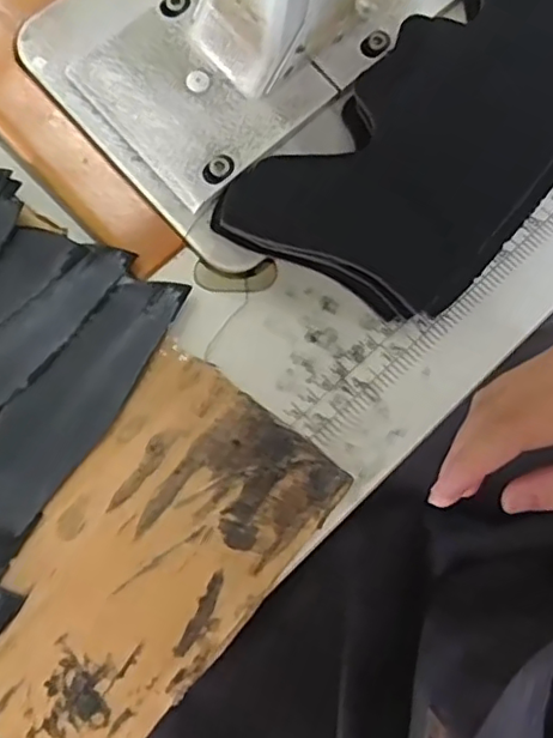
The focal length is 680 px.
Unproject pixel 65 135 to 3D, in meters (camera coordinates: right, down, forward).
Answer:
(-0.109, -0.121, 0.349)

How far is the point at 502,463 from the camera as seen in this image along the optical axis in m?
0.28

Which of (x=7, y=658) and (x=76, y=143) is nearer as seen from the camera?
(x=7, y=658)

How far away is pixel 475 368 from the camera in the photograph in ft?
1.07

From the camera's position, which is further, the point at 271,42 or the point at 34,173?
the point at 34,173

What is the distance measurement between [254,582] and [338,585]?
188 mm

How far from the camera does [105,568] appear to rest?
11.93 inches

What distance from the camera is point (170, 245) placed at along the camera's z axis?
345 millimetres

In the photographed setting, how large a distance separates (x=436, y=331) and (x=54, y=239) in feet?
0.63

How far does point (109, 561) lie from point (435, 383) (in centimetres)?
16.8

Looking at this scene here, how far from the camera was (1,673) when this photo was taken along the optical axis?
294 millimetres

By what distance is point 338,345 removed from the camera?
1.095 feet

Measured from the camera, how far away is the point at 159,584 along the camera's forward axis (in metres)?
0.30

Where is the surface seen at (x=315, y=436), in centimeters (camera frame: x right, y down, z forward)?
(1.9, 3.1, 32.3)

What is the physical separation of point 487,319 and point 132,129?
204 mm

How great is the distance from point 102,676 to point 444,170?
280mm

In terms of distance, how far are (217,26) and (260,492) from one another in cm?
22.9

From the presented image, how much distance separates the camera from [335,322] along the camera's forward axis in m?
0.34

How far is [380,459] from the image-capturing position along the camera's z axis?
318 millimetres

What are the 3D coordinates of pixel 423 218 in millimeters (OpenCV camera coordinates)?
(73, -75, 332)

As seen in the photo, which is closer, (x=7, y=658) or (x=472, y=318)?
(x=7, y=658)
